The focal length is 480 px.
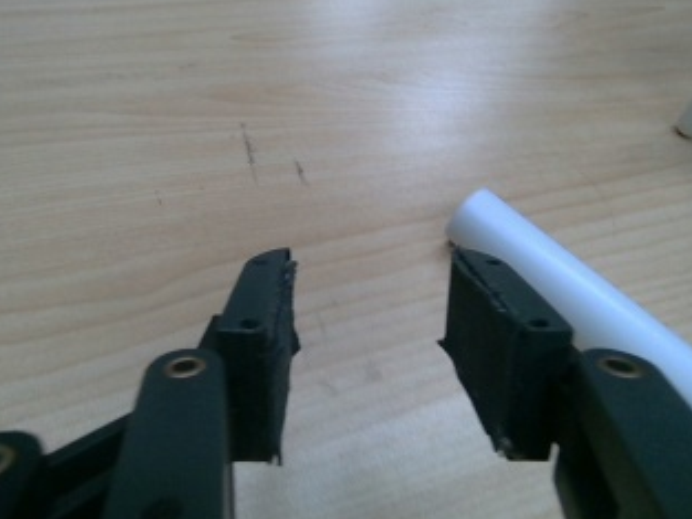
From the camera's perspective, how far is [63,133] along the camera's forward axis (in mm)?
213

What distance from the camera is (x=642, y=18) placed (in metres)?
0.360

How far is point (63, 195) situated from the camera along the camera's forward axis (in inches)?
7.56

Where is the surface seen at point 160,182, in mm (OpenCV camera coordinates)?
(-81, -34, 204)

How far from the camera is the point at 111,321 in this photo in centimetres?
16.2

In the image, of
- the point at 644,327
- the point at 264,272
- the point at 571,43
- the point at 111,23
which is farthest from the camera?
the point at 571,43

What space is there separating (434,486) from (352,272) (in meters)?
0.081

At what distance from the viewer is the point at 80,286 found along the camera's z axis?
0.169m

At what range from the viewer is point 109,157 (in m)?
0.208

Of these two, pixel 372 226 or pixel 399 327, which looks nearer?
pixel 399 327

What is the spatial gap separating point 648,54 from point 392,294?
0.910 ft

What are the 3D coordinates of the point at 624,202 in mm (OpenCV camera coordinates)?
(133, -27, 235)

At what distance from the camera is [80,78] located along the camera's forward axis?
0.783ft

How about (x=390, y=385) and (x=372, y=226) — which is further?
(x=372, y=226)

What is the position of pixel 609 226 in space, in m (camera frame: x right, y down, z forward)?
(0.119, -0.015, 0.224)

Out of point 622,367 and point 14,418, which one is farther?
point 14,418

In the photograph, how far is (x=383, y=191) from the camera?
0.218m

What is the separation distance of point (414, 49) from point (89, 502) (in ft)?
0.969

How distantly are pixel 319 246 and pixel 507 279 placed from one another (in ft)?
0.370

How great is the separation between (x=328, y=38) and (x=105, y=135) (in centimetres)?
14.7

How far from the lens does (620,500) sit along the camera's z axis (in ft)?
0.182

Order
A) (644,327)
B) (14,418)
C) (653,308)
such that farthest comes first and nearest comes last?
(653,308) > (644,327) > (14,418)

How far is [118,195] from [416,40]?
20.7 cm
